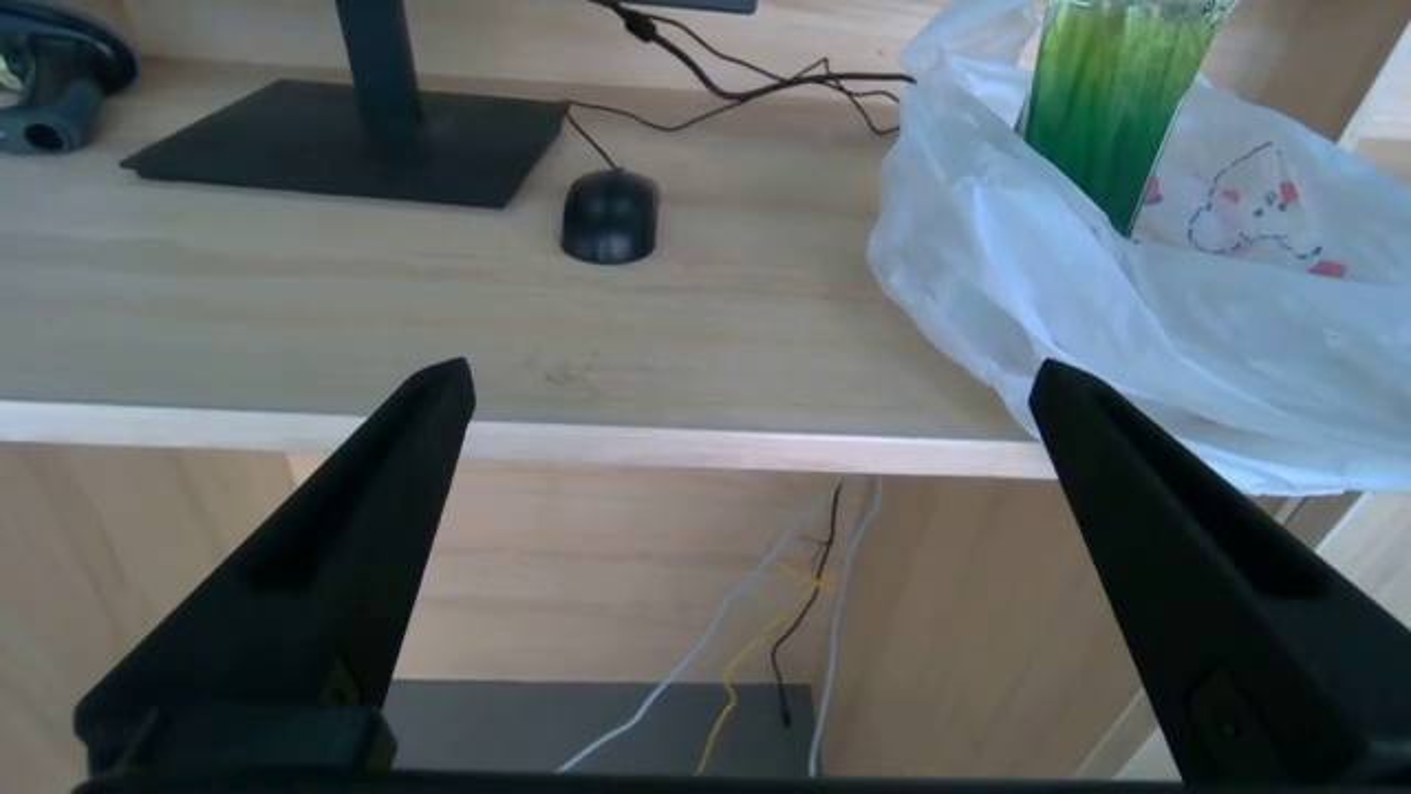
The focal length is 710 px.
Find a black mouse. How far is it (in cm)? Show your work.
Pixel: (609, 208)
Edges: (564, 213), (654, 218)
Apparent span = √((654 - 564)² + (218 - 213)²) = 90 px
True span ≈ 4.8 cm
Distance from the camera = focal length · true span / apparent span = 710 · 4.8 / 90 = 37.9 cm
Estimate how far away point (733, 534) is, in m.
0.948
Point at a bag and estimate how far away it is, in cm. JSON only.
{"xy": [1231, 312], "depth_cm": 21.9}
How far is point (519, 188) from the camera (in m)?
0.445
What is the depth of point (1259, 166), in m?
0.375
